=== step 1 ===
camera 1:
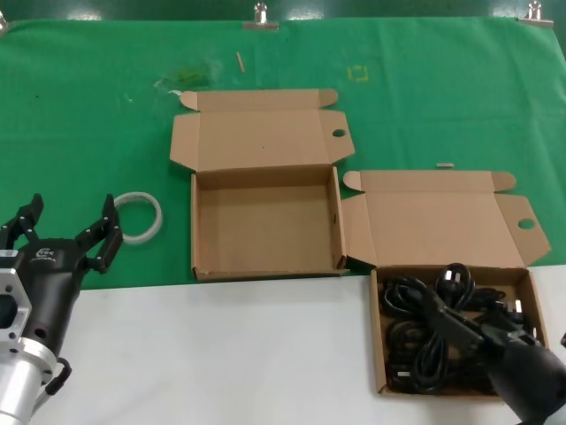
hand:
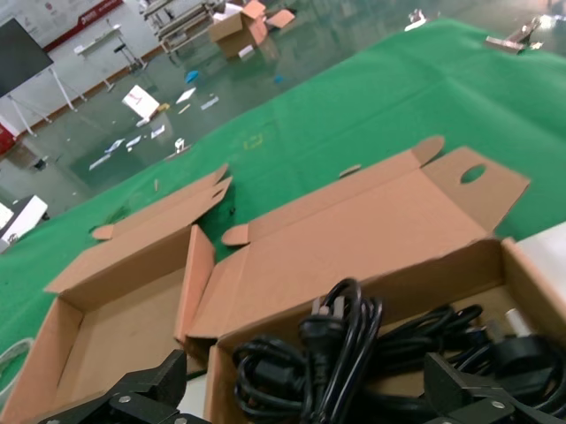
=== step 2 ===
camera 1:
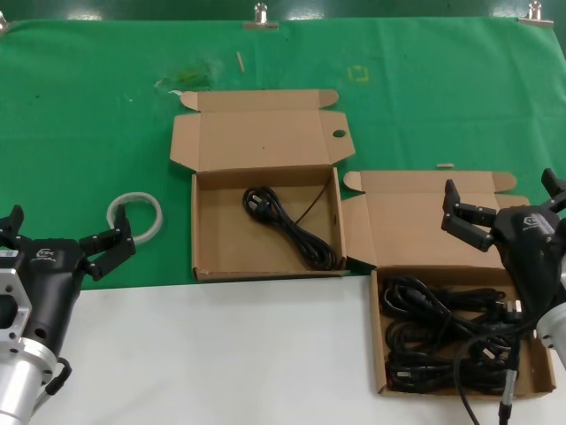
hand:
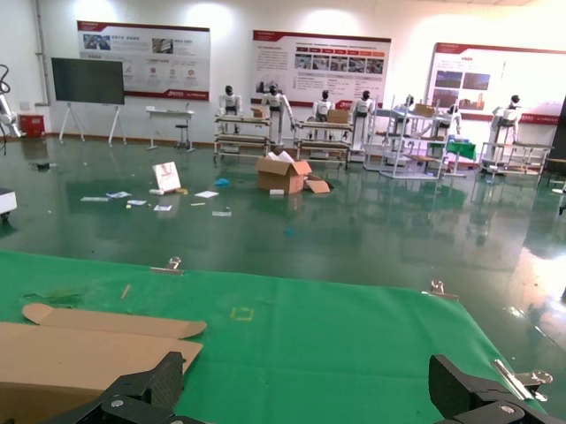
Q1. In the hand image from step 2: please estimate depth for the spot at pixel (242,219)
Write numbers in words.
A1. three hundred forty-nine centimetres

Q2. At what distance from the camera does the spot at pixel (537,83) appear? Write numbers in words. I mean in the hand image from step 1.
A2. forty-two centimetres

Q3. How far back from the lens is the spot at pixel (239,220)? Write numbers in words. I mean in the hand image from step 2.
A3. three hundred forty-nine centimetres

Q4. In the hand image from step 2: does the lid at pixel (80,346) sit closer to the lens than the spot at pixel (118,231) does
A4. yes

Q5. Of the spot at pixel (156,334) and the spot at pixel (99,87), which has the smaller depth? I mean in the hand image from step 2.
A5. the spot at pixel (156,334)

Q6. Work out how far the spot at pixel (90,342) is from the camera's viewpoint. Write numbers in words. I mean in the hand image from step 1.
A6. forty-seven centimetres

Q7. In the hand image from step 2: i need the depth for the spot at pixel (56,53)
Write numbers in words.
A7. six hundred eighty-eight centimetres

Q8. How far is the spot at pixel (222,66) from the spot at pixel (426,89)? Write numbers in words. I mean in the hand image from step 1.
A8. four hundred thirteen centimetres

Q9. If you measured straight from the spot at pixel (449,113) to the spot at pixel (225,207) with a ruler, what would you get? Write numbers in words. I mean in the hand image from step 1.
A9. thirty-five centimetres

